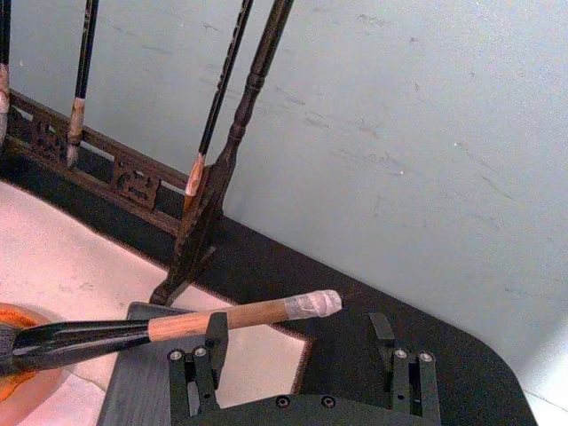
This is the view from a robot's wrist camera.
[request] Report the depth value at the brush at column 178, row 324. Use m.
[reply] Around 0.20 meters.
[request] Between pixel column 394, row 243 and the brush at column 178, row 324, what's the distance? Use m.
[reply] Around 0.32 meters.
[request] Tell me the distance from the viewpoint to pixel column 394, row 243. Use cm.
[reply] Around 45 centimeters.
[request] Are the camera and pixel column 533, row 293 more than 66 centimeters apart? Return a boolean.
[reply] False
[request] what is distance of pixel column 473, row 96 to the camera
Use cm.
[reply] Around 37 centimeters.
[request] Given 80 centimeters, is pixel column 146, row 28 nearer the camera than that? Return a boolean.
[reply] True
